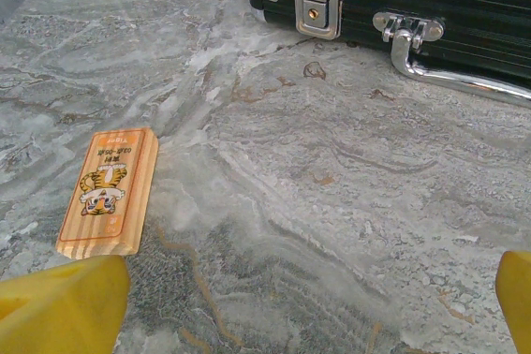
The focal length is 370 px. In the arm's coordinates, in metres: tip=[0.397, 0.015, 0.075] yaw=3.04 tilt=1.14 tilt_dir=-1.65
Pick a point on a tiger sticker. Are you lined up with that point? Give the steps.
Tiger sticker: pixel (106, 192)
Going straight down, the gripper lands at: (315, 327)
Error right in the picture ≈ -0.092 m
Error up in the picture ≈ 0.051 m
Picture right, in the arm's axes = (cos(yaw), sin(yaw)) = (cos(3.04), sin(3.04)) = (-0.995, 0.101)
Picture up, in the arm's axes = (-sin(yaw), cos(yaw)) = (-0.101, -0.995)
Move = error right × picture right + error up × picture up = -0.092 × (-0.995, 0.101) + 0.051 × (-0.101, -0.995) = (0.086, -0.060) m
Goal = tip + move = (0.397, 0.015) + (0.086, -0.060) = (0.483, -0.045) m
Length of the move = √(0.086² + (-0.060)²) = 0.105 m
Lined up (within 0.02 m)? 0.105 ≥ 0.02, so no
